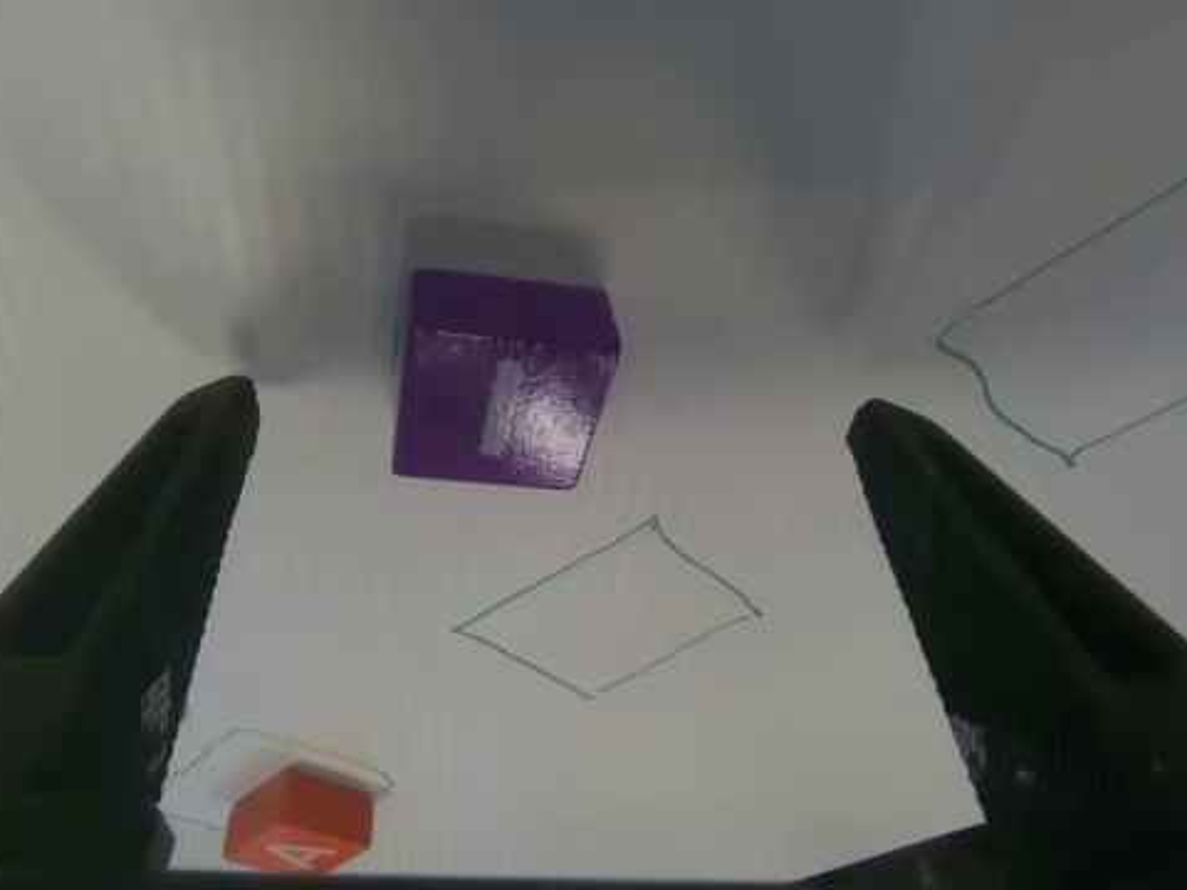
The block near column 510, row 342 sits 110mm from the camera.
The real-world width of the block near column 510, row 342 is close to 29mm.
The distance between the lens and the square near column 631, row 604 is 176mm.
